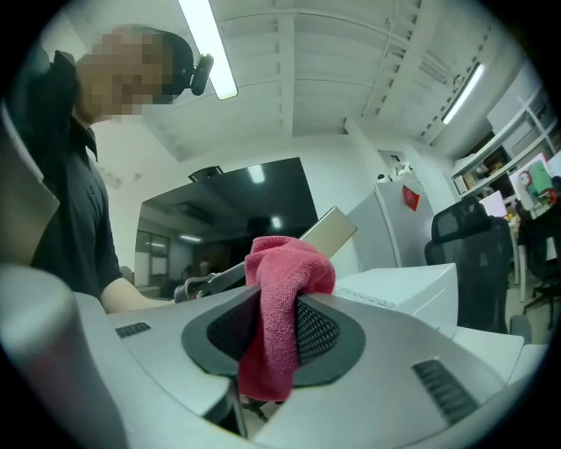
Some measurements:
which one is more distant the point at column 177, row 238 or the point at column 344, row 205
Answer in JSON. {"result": "point at column 344, row 205"}
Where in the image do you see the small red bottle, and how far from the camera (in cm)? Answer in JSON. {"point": null, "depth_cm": null}
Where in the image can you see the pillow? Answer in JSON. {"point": null}
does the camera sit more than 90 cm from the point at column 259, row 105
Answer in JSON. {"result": true}
